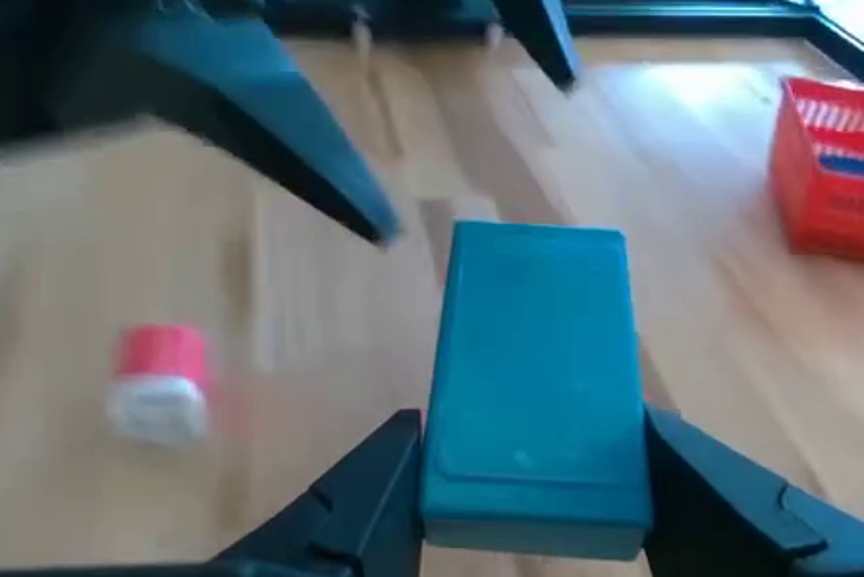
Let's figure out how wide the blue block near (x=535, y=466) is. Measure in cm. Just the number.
3.3
